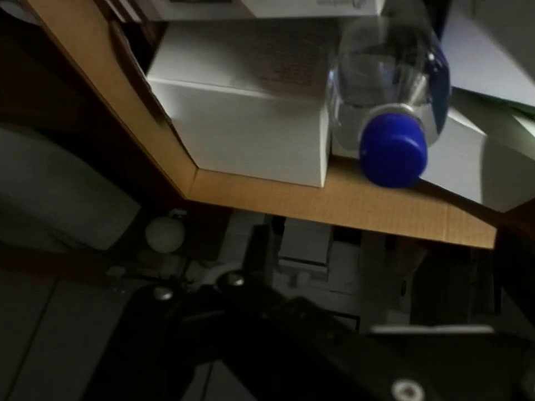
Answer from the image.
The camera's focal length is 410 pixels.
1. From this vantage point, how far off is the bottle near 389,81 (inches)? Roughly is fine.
Approximately 8 inches.
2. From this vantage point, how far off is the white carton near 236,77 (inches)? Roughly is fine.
Approximately 13 inches.
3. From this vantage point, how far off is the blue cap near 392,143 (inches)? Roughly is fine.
Approximately 7 inches.
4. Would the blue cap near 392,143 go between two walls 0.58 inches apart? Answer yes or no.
No
